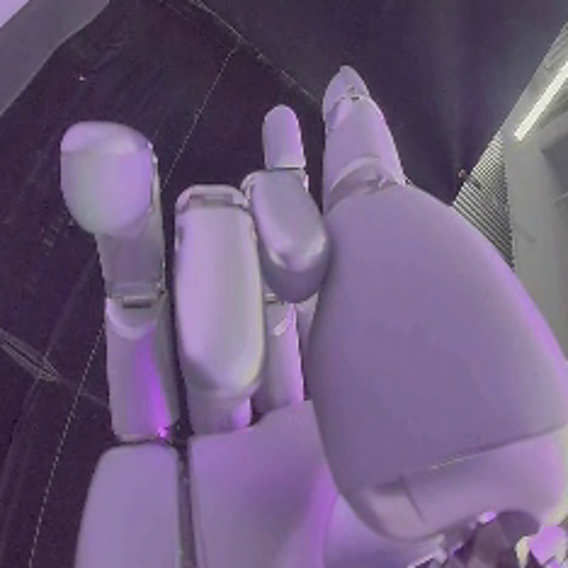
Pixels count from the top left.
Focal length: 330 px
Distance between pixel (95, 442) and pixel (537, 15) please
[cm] 170.8 centimeters
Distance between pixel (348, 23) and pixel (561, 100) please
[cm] 265.4 centimeters
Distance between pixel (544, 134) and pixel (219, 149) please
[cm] 295.0 centimeters
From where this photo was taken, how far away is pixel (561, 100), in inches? 80.9 inches
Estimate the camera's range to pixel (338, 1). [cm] 88.1 centimeters
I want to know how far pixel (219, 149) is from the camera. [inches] 36.3 inches
